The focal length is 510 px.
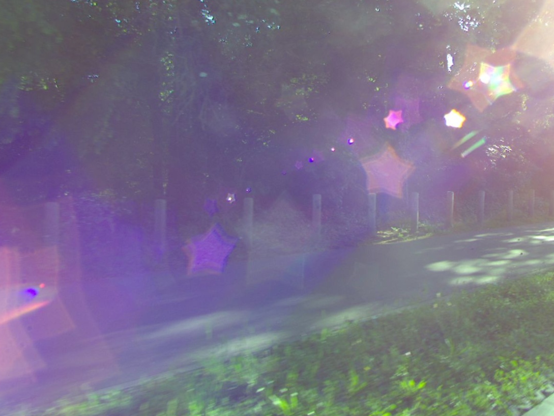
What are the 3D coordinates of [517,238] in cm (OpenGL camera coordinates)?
(523, -62, -1122)

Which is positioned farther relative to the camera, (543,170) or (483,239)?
(543,170)

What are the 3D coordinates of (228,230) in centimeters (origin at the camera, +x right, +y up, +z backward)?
(-96, -43, -989)

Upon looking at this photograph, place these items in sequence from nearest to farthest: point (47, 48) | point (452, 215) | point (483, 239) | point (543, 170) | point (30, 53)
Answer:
point (30, 53) → point (47, 48) → point (483, 239) → point (452, 215) → point (543, 170)

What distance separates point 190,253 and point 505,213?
37.3ft

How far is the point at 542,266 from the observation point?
8.22 metres

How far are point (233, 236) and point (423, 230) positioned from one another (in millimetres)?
4833

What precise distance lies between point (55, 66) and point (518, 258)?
823 centimetres

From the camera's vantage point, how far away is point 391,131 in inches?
587

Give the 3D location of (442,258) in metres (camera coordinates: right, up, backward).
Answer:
(2.73, -0.79, -8.49)

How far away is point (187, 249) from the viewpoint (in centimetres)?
807

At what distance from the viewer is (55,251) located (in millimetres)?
6364

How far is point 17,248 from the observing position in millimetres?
7042

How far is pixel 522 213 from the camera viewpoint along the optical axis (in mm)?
16096

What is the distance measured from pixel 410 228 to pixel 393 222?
0.75m

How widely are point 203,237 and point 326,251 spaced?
2.19m

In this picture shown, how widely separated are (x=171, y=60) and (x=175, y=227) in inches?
133

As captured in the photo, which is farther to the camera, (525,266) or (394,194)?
(394,194)

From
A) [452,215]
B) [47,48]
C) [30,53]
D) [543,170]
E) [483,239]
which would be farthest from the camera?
[543,170]

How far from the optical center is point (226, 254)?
811cm

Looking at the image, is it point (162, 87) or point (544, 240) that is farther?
point (544, 240)

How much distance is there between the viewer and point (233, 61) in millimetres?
7639

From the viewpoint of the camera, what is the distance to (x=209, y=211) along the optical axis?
35.0 feet
